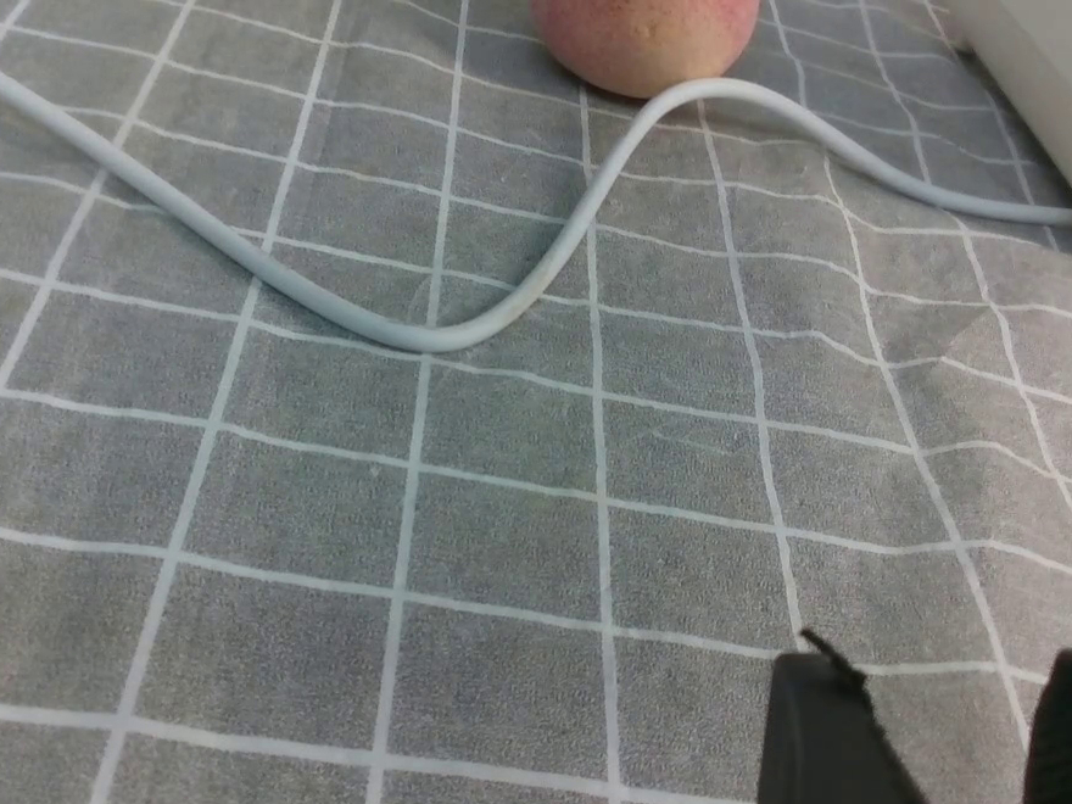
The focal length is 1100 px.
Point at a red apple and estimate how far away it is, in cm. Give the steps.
Position in the image: (637, 46)
Opposite edges: (550, 49), (743, 49)
Size in pixels = 743 - 550 = 193 px
Actual size: about 7.0 cm
Depth = focal length * actual size / size in pixels = 1100 * 7.0 / 193 = 39.9 cm
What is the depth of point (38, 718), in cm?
21.0
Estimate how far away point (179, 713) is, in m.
0.22
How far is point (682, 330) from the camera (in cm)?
33.7
